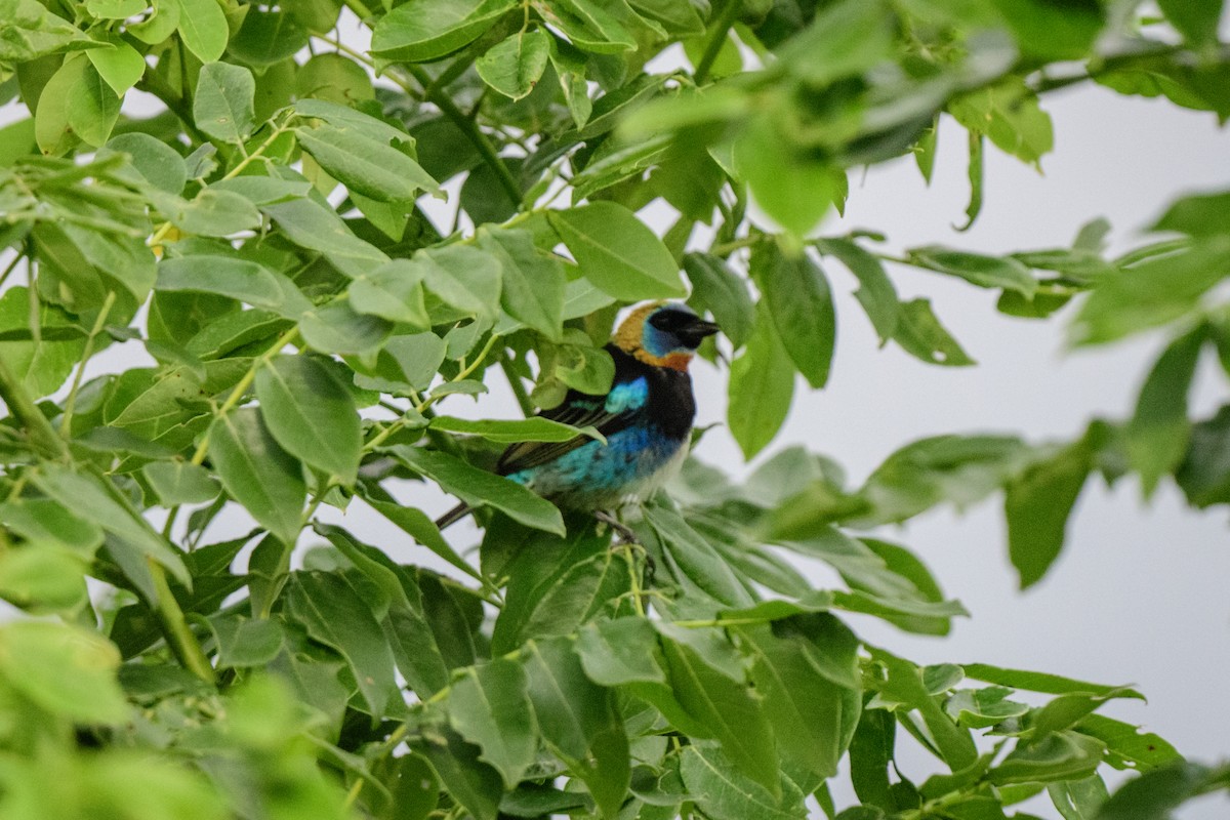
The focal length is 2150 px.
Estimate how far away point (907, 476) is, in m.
0.408
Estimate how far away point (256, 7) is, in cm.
65.9
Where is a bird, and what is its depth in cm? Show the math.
Pixel: (620, 419)
Edges: (445, 525), (703, 321)
Apparent span = √((703 - 445)² + (525 - 321)²) = 329 px
Real span ≈ 12.8 cm
Distance = focal length · real span / apparent span = 2150 · 12.8 / 329 = 83.6 cm
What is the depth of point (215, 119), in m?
0.544
